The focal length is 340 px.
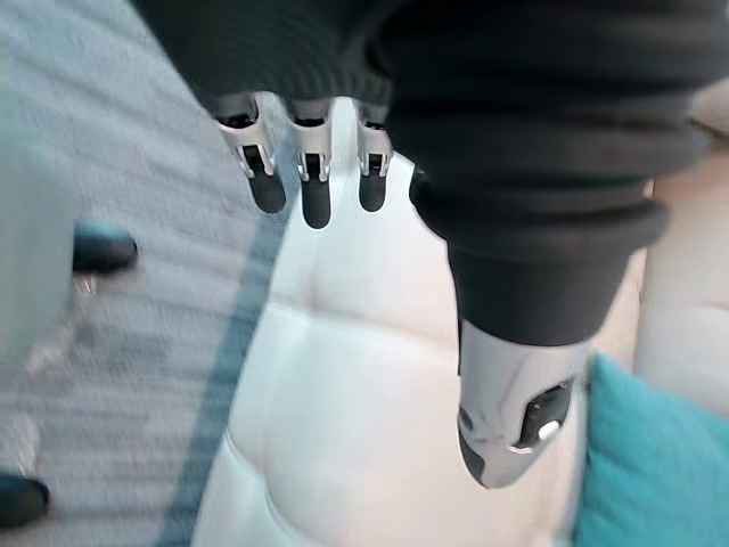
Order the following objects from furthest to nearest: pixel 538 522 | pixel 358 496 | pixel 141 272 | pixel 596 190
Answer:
pixel 141 272, pixel 538 522, pixel 358 496, pixel 596 190

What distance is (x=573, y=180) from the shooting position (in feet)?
0.161

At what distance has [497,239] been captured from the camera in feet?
0.181

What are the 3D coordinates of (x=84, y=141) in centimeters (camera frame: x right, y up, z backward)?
(-40.3, 19.4, -48.2)

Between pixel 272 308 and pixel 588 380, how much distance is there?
17.56 inches

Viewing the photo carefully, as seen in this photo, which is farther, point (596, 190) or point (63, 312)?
point (63, 312)

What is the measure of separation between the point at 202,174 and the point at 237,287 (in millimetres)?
194

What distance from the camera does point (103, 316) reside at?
1.627 ft

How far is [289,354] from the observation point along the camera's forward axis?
393 millimetres

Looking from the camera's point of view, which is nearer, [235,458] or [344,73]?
[344,73]

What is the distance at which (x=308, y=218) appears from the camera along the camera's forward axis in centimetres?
18.2

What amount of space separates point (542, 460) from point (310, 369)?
0.957 ft

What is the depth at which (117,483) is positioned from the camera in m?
0.504

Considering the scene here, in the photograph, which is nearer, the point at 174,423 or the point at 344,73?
the point at 344,73

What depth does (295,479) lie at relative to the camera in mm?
328

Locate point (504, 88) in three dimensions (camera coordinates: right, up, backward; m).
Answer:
(0.017, 0.026, -0.046)

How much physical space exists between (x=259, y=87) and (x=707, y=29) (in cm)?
7.2

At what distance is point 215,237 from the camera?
22.99 inches

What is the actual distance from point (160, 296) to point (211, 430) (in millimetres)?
236

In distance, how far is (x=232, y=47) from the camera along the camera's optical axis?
6.4 cm

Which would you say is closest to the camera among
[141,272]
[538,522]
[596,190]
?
[596,190]

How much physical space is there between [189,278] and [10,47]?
36.8cm

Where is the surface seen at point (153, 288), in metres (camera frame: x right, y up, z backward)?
(-0.340, -0.011, -0.533)
